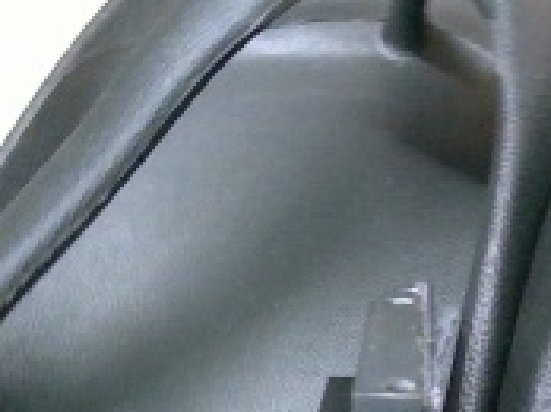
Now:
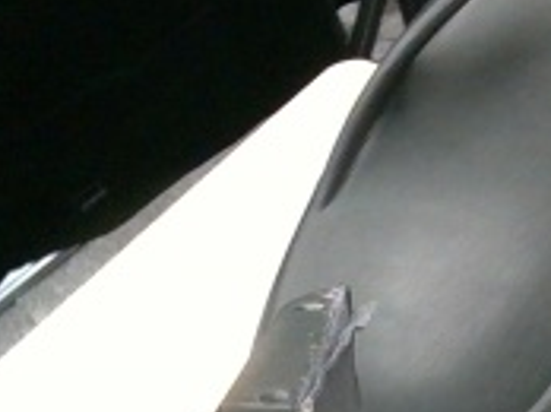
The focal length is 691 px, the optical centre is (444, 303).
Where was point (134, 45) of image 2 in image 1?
out of view
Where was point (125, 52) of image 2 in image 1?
out of view
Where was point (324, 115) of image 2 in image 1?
out of view
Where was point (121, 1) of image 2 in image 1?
out of view
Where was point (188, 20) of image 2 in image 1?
out of view
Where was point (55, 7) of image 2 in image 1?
out of view
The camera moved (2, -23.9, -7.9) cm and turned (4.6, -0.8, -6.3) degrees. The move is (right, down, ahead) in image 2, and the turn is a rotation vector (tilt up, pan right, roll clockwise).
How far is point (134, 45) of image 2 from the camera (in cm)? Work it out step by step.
In image 1: out of view, so can't triangulate
Depth by eye ≈ 109.4 cm
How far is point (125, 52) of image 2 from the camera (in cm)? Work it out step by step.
In image 1: out of view, so can't triangulate
Depth by eye ≈ 109.1 cm
